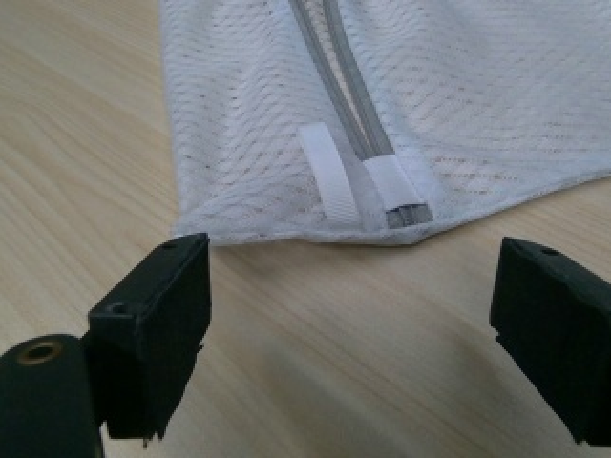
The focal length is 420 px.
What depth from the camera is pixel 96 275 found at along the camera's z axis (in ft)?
0.445

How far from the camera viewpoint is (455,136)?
14.7 cm

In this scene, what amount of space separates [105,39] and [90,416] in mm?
208

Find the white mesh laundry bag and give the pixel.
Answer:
(482,105)

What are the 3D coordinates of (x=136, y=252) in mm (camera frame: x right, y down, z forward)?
(-56, 8, 138)

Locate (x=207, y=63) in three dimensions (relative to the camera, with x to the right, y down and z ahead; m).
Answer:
(-0.043, -0.073, 0.183)

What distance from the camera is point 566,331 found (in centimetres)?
7.0

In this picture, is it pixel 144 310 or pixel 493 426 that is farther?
pixel 493 426

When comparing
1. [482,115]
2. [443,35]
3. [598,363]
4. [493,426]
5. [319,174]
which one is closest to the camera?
[598,363]

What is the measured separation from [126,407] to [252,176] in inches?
3.57

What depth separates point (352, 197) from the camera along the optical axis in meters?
0.123

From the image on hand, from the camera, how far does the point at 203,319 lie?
3.57 inches

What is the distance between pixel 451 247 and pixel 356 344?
42mm

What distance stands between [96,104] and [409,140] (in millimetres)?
134

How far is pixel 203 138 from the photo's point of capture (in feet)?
0.514

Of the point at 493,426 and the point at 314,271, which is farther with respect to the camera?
the point at 314,271

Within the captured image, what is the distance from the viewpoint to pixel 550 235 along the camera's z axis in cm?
12.5

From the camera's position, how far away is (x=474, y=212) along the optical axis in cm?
12.8
